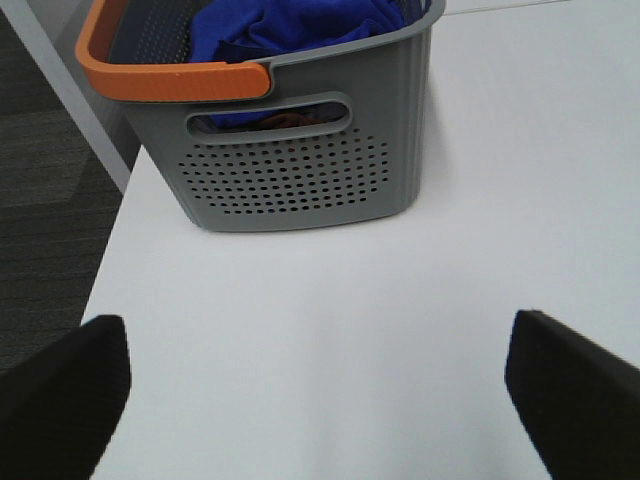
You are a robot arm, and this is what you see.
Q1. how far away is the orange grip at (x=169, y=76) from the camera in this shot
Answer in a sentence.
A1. The camera is separated from the orange grip at (x=169, y=76) by 12.5 inches.

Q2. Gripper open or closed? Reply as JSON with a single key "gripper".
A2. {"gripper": "open"}

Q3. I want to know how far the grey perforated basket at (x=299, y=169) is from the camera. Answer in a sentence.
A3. From where the picture was taken, the grey perforated basket at (x=299, y=169) is about 15.6 inches away.

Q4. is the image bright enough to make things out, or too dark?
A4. It's bright enough, and things are easy to make out.

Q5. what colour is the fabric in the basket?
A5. The fabric is blue.

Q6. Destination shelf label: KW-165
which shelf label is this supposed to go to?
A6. It should go to shelf KW-165.

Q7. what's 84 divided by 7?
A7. 84 divided by 7 is 12.

